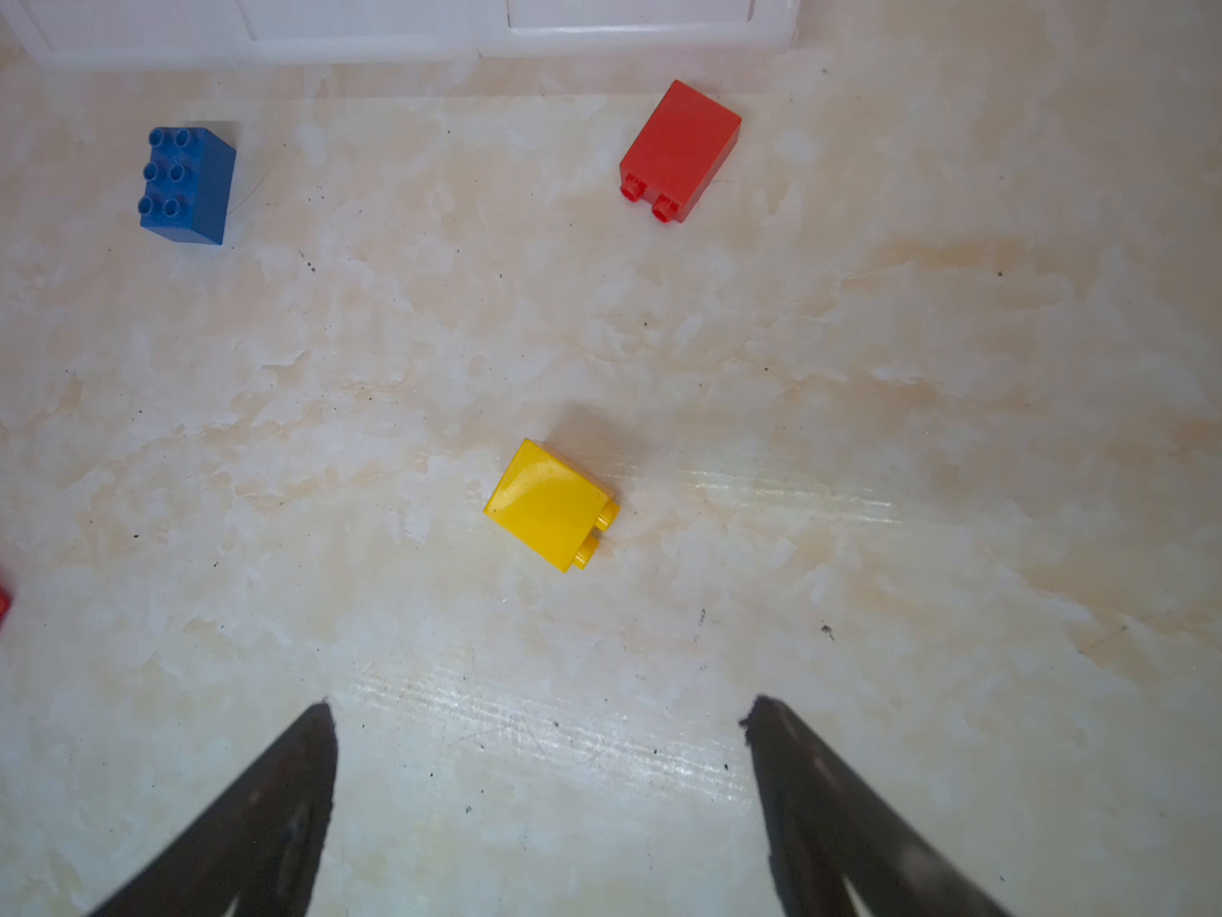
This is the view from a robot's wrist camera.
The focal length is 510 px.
Discarding the one that sits lower in the picture, which of the red lego seen at (675, 157) or the yellow square lego seen at (547, 504) is kept?
=> the red lego
If each object's y is its pixel distance from the top edge of the image, which is farther from zero, the yellow square lego seen at (547, 504) or the red lego seen at (675, 157)?
=> the yellow square lego
